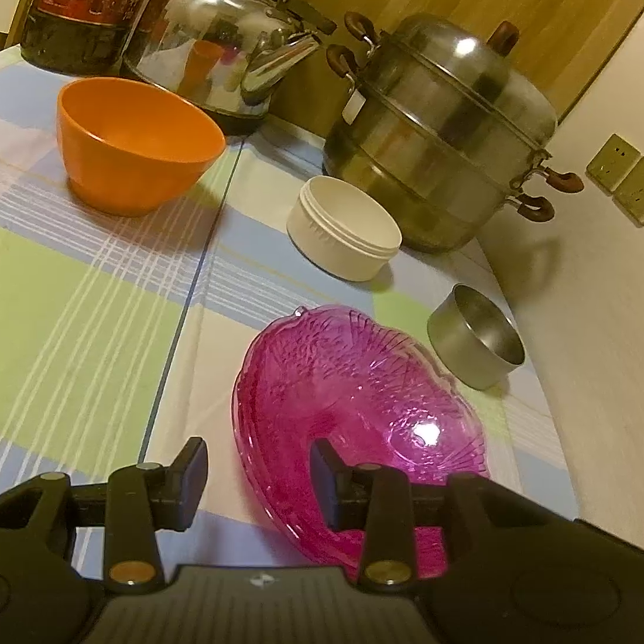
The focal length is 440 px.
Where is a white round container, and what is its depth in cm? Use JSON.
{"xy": [342, 228], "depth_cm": 38.3}
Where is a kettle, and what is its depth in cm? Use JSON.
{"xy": [225, 41], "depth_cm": 43.1}
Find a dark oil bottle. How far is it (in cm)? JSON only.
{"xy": [85, 17], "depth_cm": 40.4}
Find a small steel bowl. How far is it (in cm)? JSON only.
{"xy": [478, 340], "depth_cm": 37.9}
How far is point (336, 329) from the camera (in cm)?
29.6
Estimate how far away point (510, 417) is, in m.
0.411
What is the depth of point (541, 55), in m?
0.502
